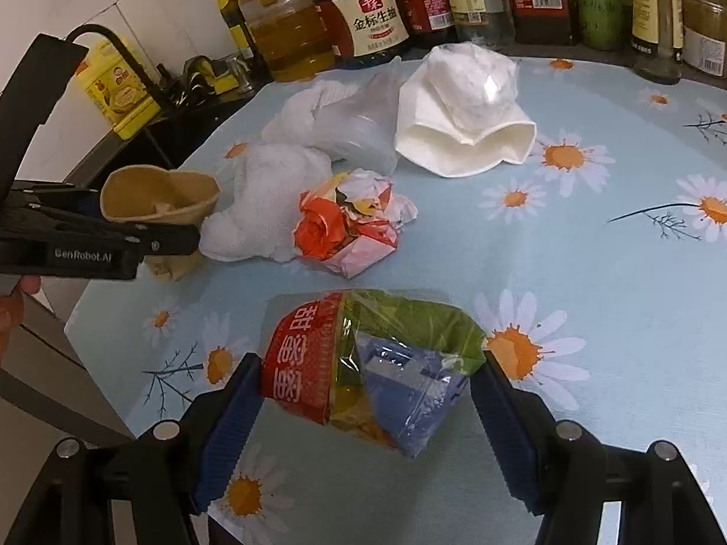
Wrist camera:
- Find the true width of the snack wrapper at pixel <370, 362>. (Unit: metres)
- About 0.044 m.
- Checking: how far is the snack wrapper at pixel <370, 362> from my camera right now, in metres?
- About 0.101 m.
